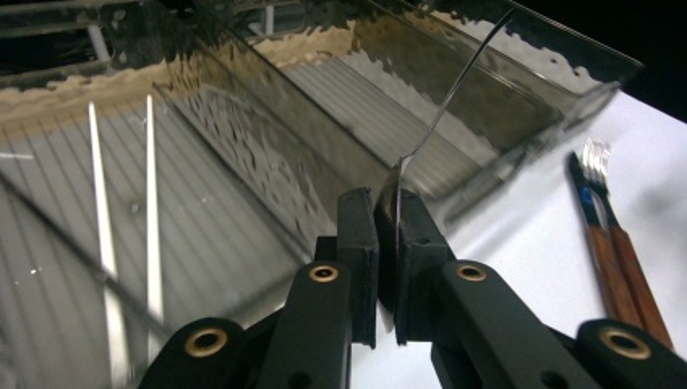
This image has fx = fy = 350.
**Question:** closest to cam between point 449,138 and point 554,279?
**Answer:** Point 554,279.

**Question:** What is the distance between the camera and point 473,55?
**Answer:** 30.5 centimetres.

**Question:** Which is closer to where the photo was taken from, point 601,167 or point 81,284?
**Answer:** Point 81,284.

